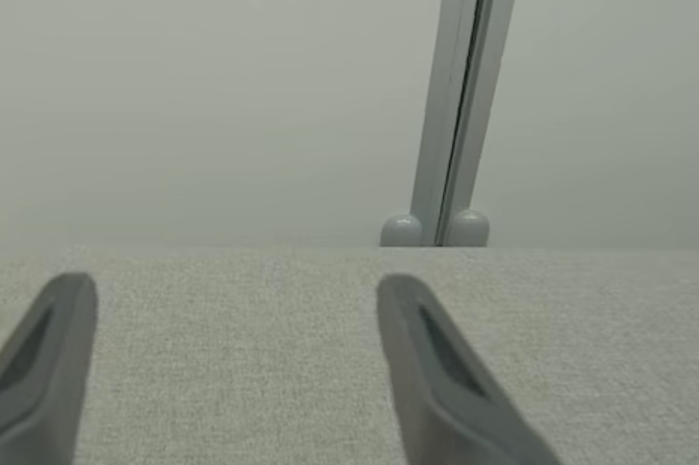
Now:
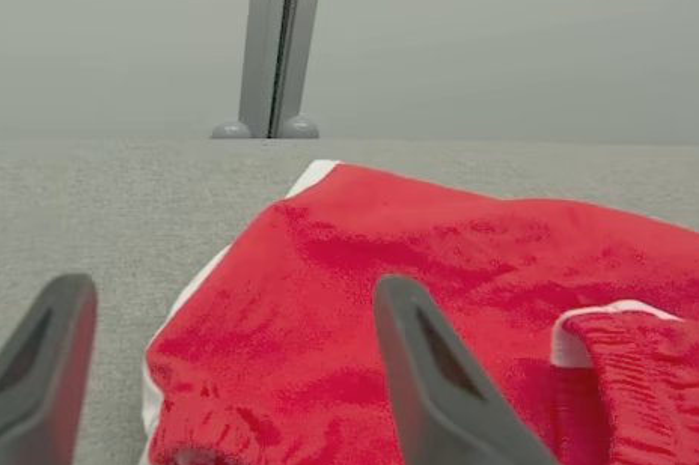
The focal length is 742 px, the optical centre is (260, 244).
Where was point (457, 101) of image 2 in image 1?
[630, 198]
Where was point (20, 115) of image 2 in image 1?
[202, 206]
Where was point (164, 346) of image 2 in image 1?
out of view
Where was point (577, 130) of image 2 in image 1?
out of view
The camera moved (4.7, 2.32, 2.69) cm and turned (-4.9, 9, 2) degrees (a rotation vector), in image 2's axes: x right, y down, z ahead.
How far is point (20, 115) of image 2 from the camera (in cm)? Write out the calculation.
Match in image 1: (202, 206)
Lens distortion: small
Without the rotation = (202, 206) rotated by (4.9, -9, -2) degrees = (79, 144)
Shift in x = 79 - 20 = 59 px
Pixels from centre = 79 - 260 = -181 px
Depth = (focal length * move right - pixels from centre * move ahead) / shift = (742 * 4.7 - (-181) * 2.69) / 59 = (3487.4 - (-486.89)) / 59 = 3974.29 / 59 = 67.4 cm
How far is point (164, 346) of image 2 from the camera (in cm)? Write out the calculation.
Match in image 1: out of view, so can't triangulate
Estimated depth: about 20.7 cm
